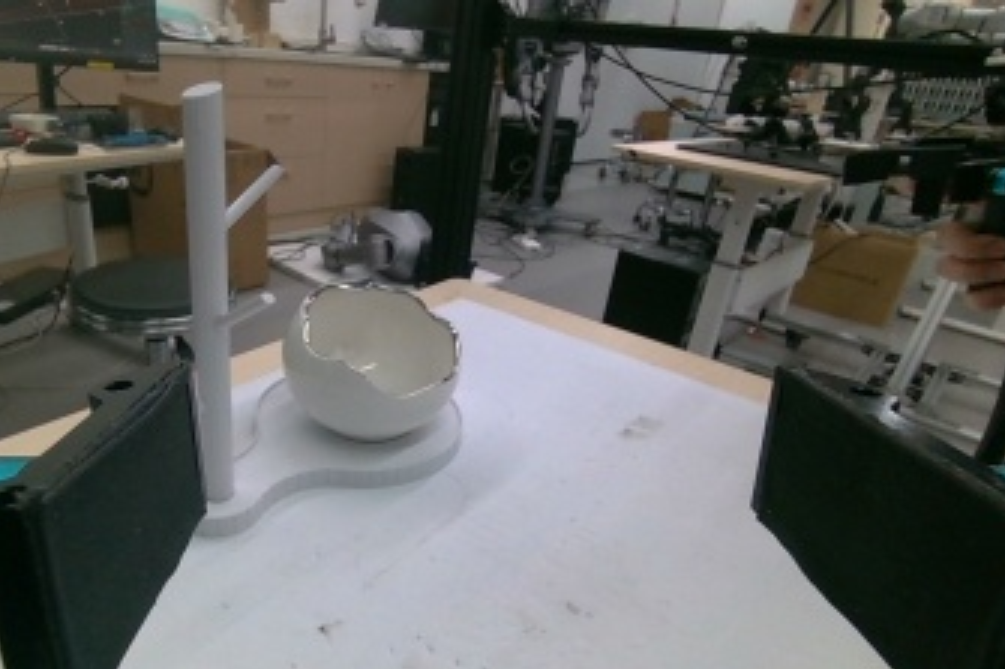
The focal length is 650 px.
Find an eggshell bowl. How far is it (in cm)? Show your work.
Pixel: (373, 352)
Opposite edges: (283, 363), (457, 363)
Size in pixels = 457 - 283 = 174 px
Actual size ≈ 13.2 cm
Distance = focal length × actual size / size in pixels = 650 × 13.2 / 174 = 49.3 cm
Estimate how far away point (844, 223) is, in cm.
301.6
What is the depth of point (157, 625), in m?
0.341
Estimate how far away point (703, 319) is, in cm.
219.4
